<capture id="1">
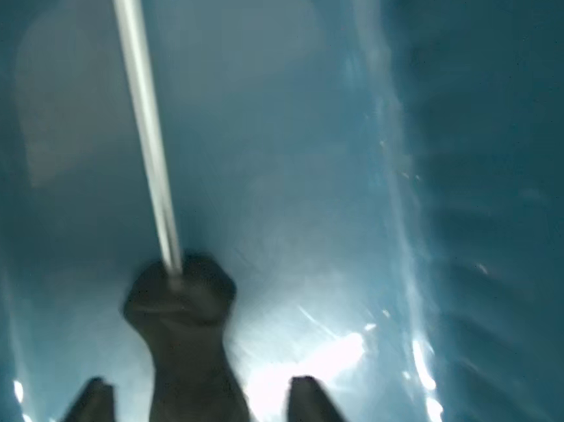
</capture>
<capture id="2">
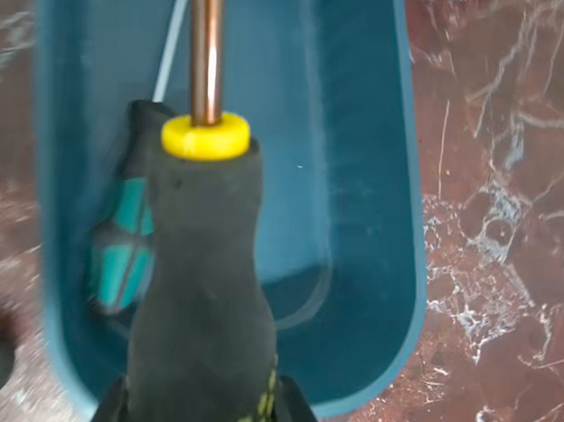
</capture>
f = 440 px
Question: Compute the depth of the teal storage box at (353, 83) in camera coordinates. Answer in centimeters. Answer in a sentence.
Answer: The estimated depth of the teal storage box at (353, 83) from the camera is 24 cm.

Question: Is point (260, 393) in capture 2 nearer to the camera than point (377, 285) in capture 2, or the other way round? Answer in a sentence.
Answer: The nearer to the camera, of point (377, 285) in capture 2 and point (260, 393) in capture 2, is point (260, 393) in capture 2.

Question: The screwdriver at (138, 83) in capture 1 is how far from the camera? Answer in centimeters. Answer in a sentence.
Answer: The distance between the lens and the screwdriver at (138, 83) in capture 1 is 12 cm.

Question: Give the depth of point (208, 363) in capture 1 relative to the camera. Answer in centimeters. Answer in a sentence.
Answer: The range from the camera to point (208, 363) in capture 1 is 12 cm.

